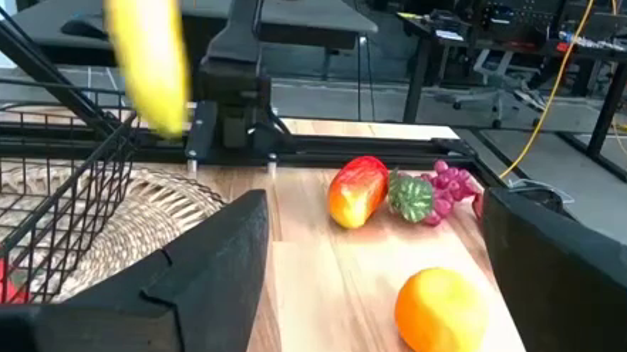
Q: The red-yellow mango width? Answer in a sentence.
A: It measures about 2.4 in.
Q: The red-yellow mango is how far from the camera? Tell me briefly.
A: Roughly 21.0 in from the viewpoint.
